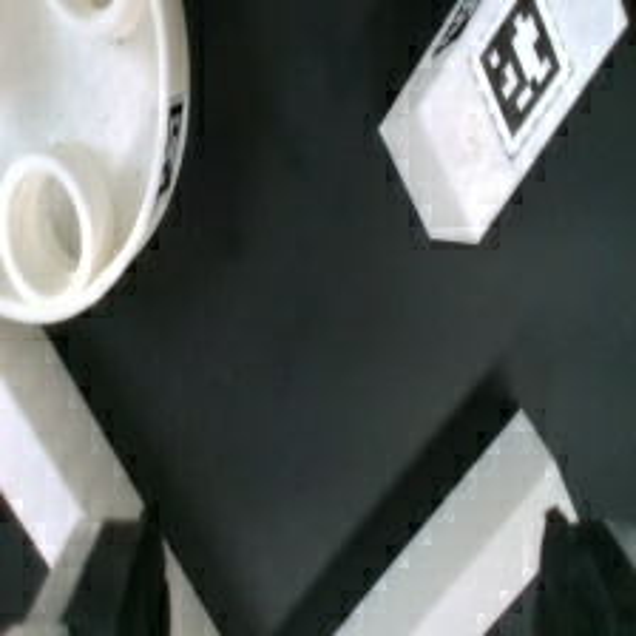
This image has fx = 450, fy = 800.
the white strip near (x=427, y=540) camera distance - 0.21 meters
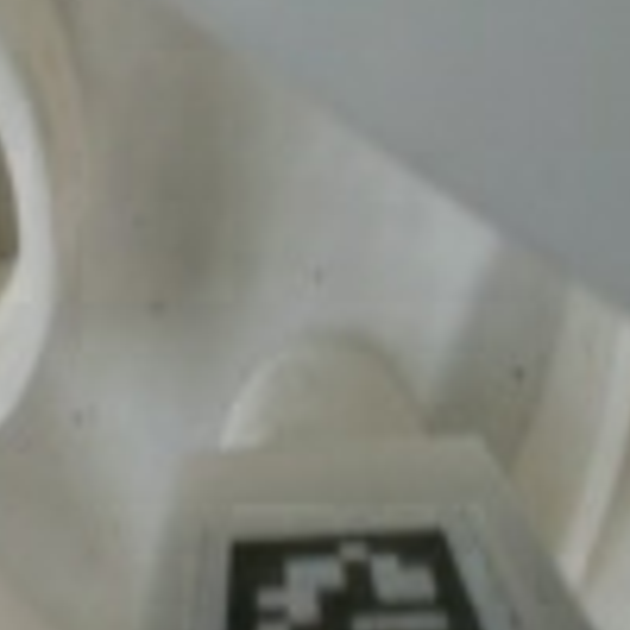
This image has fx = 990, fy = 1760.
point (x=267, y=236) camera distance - 0.13 meters
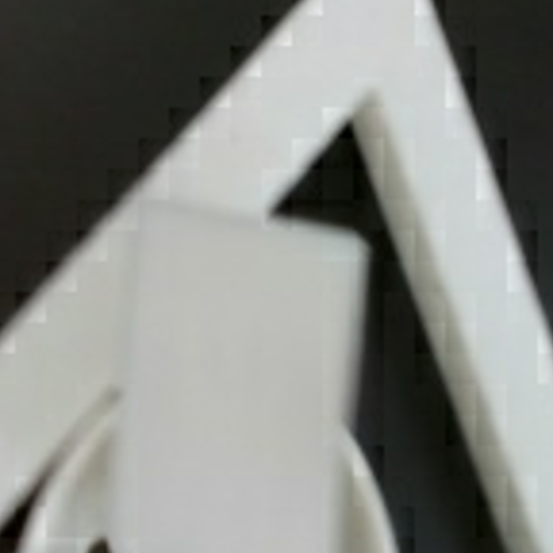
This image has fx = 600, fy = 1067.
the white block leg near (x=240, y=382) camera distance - 0.11 meters
